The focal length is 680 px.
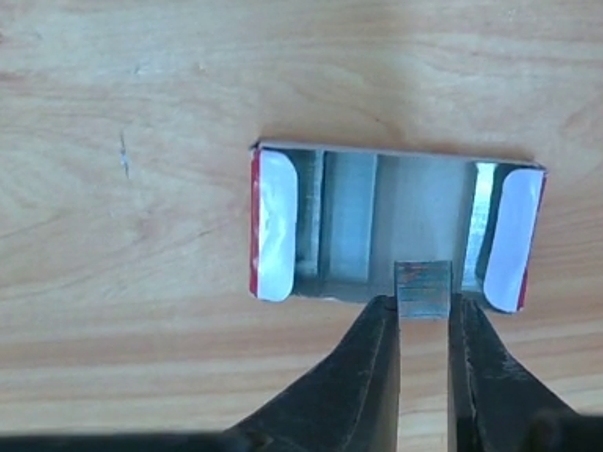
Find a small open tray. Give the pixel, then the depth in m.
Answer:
(274, 215), 0.162 m

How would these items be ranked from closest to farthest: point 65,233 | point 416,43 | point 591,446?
1. point 591,446
2. point 416,43
3. point 65,233

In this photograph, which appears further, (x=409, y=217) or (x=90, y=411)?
(x=90, y=411)

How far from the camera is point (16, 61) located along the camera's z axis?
16.7 cm

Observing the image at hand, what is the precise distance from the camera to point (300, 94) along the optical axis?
0.163 m

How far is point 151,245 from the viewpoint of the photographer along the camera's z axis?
18.0cm

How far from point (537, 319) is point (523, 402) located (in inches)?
3.91

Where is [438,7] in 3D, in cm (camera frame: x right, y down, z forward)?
(3.2, -5.1, 15.3)

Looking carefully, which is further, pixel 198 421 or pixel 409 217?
pixel 198 421

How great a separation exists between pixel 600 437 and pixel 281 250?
0.134 meters

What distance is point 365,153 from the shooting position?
0.163 m

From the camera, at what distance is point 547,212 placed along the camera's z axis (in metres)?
0.166

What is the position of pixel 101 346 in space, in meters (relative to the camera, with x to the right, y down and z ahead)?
(-0.052, 0.032, 0.191)

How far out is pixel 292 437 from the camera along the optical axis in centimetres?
7.6

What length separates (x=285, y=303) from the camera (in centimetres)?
18.2

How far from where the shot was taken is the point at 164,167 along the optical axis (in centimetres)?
17.2

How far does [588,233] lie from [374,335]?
81mm

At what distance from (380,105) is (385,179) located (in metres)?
0.018
